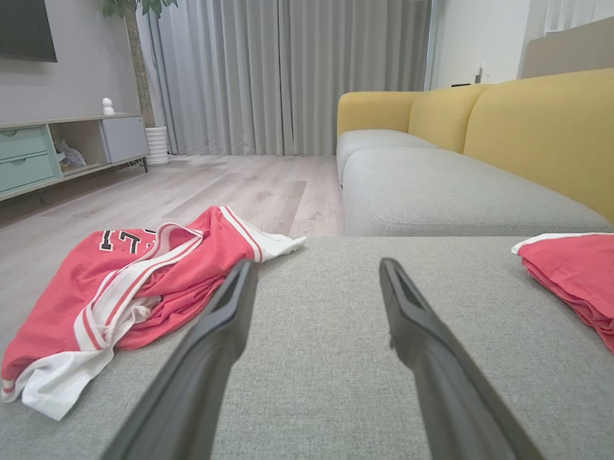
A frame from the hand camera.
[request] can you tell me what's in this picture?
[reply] a gripper reaches over a grey fabric surface with red and white clothing on it, in a living room with a yellow and grey sofa, a low cabinet and grey curtains.
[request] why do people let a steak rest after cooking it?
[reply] resting lets the juices settle back into the meat so fewer run out when you cut it.
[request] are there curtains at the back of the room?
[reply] yes, there are long grey curtains hanging at the back.
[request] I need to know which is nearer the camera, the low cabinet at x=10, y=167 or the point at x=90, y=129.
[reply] The low cabinet at x=10, y=167
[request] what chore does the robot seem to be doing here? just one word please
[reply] folding
